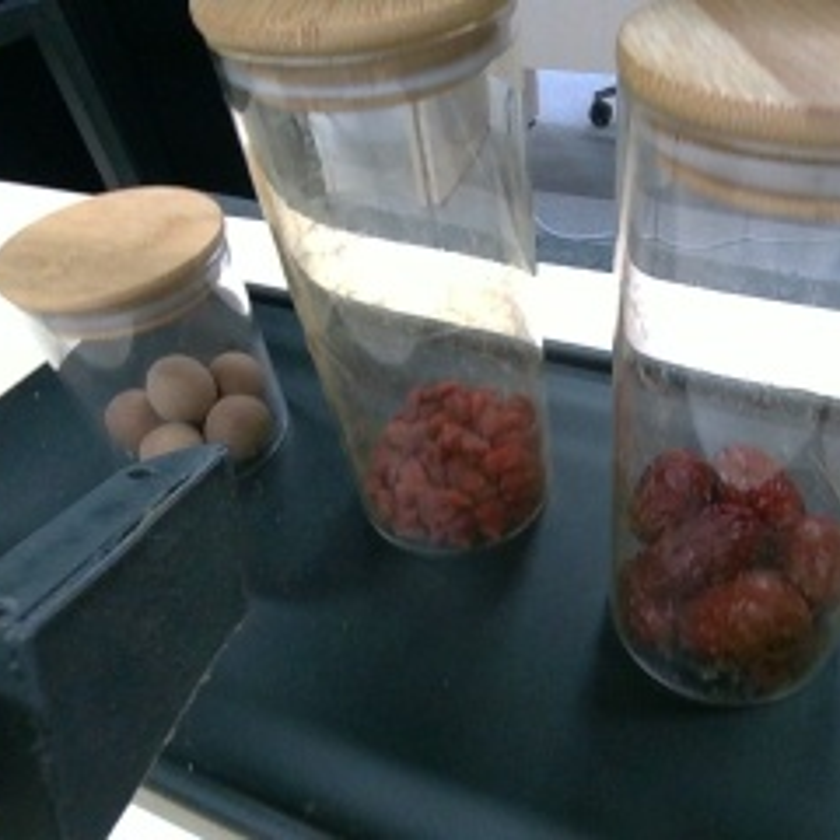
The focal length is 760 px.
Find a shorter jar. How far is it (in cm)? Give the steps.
Location: (106, 271)
Edge pixels: (57, 371), (247, 308)
Size in the image = √((247 − 57)² + (371 − 308)²) = 200 px
Real size ≈ 5.9 cm
Depth = focal length × real size ÷ size in the image = 760 × 5.9 ÷ 200 = 22.4 cm
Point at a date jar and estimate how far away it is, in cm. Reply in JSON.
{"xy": [834, 117], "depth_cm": 9.5}
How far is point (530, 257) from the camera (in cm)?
19.5
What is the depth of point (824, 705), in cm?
19.9
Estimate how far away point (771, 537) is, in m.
0.16
